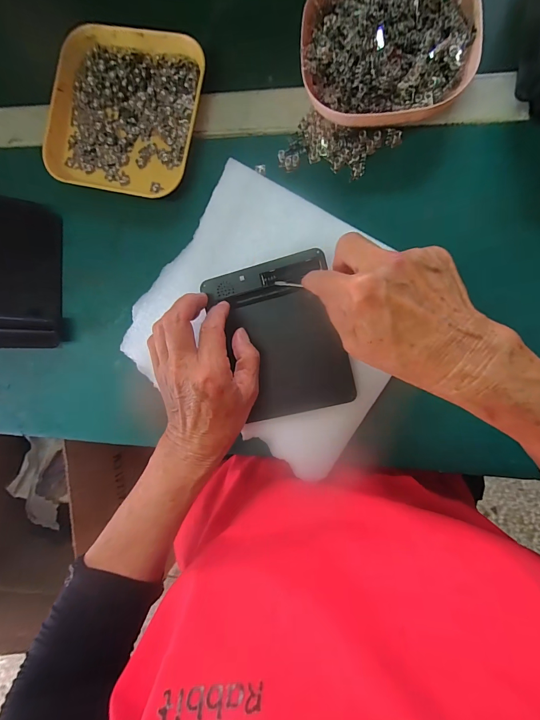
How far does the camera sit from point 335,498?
272 mm

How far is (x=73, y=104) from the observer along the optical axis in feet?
1.07

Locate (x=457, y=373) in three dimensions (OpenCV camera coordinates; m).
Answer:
(0.109, 0.008, 0.193)

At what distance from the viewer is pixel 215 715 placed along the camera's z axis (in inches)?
6.61

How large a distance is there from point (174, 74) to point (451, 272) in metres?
0.31

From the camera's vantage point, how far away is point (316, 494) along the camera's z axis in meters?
0.28

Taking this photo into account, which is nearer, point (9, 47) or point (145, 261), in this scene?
point (145, 261)

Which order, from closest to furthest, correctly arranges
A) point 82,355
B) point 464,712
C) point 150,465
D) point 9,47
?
point 464,712
point 150,465
point 82,355
point 9,47

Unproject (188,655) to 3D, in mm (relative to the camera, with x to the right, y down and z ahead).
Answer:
(-46, 168, 189)

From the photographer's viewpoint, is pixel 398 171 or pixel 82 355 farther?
pixel 82 355

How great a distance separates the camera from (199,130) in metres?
0.31

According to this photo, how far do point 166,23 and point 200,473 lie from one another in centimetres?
62.0

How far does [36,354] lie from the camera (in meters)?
0.35

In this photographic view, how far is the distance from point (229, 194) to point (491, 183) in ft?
0.73

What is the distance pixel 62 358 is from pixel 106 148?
21.5cm

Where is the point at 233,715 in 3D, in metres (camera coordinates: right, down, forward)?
(-0.018, 0.177, 0.166)

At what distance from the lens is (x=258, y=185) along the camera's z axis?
0.30m

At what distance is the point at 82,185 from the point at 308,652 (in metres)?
0.41

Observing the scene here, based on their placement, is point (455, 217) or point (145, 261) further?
point (145, 261)

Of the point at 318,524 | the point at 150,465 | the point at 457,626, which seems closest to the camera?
the point at 457,626

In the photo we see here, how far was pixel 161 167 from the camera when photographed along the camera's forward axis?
0.32 meters

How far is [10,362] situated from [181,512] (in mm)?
253

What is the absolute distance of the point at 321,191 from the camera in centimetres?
30.2
